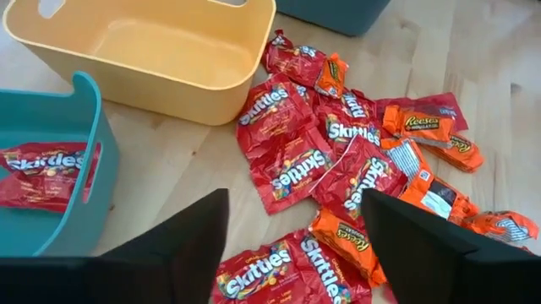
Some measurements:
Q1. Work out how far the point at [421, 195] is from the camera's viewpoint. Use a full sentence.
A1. The estimated depth of the point at [421, 195] from the camera is 10.1 in.

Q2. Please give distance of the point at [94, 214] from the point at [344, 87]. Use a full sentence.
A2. The actual distance between the point at [94, 214] and the point at [344, 87] is close to 11.0 in.

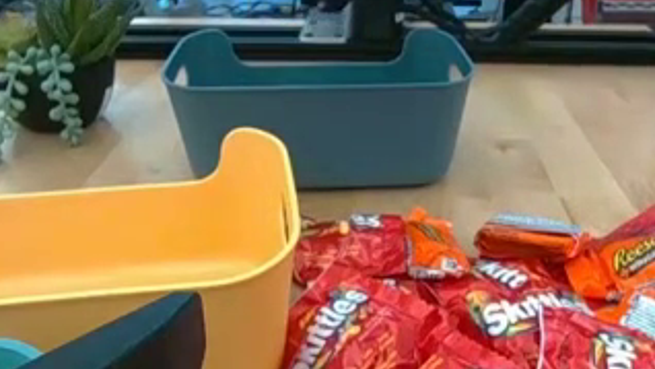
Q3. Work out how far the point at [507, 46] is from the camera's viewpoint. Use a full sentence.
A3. The estimated depth of the point at [507, 46] from the camera is 27.4 in.

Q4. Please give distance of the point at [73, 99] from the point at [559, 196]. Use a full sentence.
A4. The actual distance between the point at [73, 99] and the point at [559, 196] is close to 14.4 in.

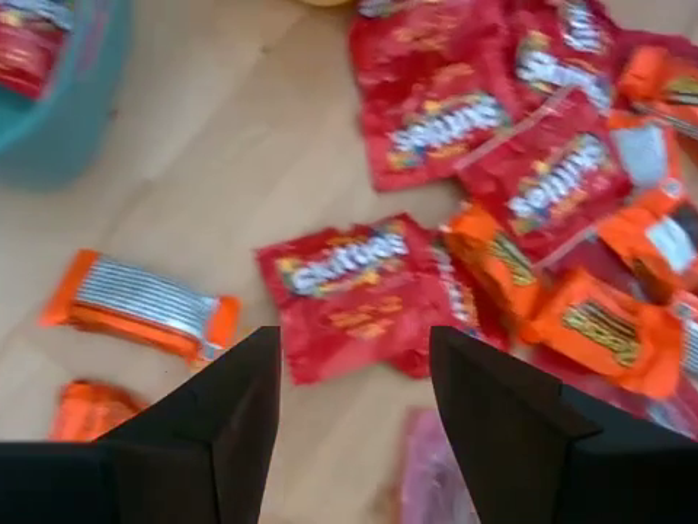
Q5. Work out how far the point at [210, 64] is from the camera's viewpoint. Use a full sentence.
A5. The estimated depth of the point at [210, 64] from the camera is 9.3 in.

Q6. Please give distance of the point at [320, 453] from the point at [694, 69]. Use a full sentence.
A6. The actual distance between the point at [320, 453] and the point at [694, 69] is close to 11.7 in.

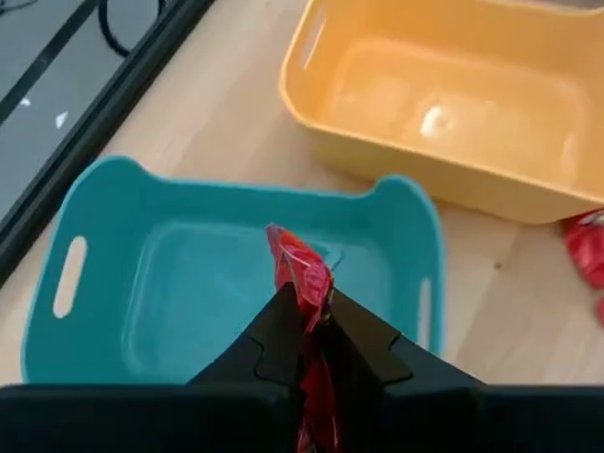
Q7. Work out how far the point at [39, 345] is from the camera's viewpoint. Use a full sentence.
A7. The estimated depth of the point at [39, 345] from the camera is 8.0 in.

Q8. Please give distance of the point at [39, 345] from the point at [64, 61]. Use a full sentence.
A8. The actual distance between the point at [39, 345] and the point at [64, 61] is close to 61.3 in.

